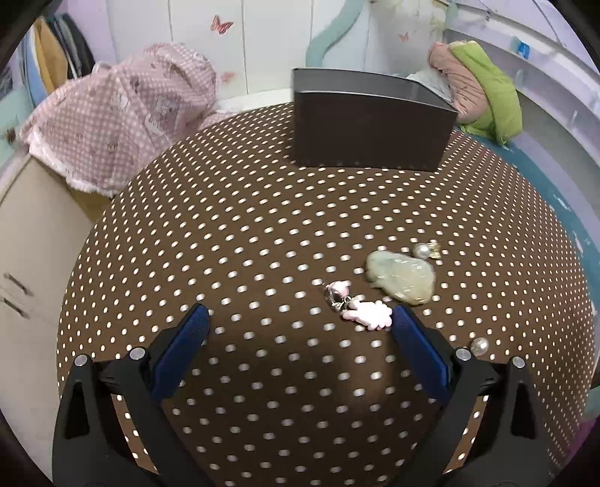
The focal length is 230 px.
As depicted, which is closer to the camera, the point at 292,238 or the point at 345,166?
the point at 292,238

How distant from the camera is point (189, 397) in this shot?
8.7cm

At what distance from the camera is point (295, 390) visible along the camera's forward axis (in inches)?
3.66

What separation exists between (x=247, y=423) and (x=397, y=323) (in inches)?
3.54

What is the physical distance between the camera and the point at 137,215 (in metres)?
0.161

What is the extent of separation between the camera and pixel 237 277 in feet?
0.425

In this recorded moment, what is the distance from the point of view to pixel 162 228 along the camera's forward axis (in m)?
0.152

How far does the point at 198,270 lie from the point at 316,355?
0.086m

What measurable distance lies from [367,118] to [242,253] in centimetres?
13.4

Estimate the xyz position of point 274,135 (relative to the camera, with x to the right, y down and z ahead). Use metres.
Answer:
(-0.028, -0.112, 0.225)

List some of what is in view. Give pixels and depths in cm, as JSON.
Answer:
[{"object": "pearl earring", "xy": [425, 250], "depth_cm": 13.1}, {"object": "pale green jade pendant", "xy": [400, 276], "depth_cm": 12.0}, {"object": "pink charm", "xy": [368, 315], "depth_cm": 11.0}, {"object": "pink checked cloth", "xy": [123, 119], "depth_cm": 43.8}, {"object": "dark box", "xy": [368, 121], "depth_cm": 15.4}, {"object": "round table", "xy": [232, 232], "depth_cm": 14.9}]

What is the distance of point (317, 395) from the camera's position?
0.091 meters

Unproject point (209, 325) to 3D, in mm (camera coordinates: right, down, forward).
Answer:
(-48, 45, 109)

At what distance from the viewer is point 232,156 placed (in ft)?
0.669

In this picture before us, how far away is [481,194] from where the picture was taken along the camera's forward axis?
17.7 cm

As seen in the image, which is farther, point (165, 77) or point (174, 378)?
point (165, 77)

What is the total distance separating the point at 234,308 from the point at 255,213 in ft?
0.227

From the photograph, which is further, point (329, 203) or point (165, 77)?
point (165, 77)
